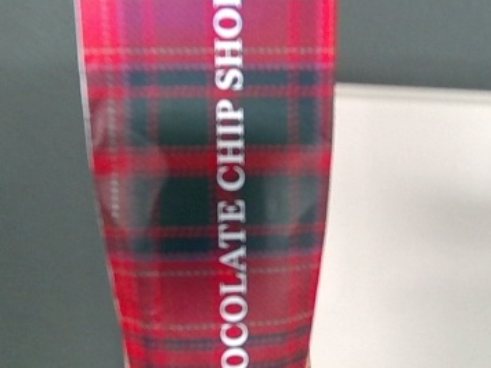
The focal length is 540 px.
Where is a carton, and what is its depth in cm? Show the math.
Position in the image: (215, 198)
Endpoints: (100, 213), (325, 213)
Span in the image = 325 - 100 = 225 px
Real span ~ 3.3 cm
Depth = focal length * real span / span in the image = 540 * 3.3 / 225 = 7.9 cm
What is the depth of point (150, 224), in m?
0.076
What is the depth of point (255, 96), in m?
0.075
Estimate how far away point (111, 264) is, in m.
0.079
